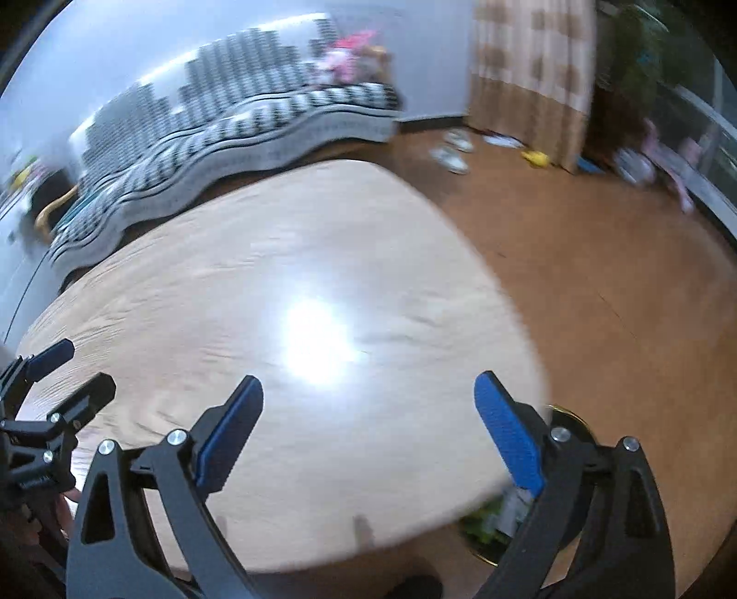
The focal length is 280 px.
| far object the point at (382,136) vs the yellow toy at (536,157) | The yellow toy at (536,157). |
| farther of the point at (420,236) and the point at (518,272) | The point at (518,272). |
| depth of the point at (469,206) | 105.2 centimeters. |
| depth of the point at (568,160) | 119.1 centimeters. |
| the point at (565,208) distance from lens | 101.5 centimeters. |
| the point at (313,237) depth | 31.1 centimeters. |
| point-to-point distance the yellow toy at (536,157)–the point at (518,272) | 96.7 centimeters. |
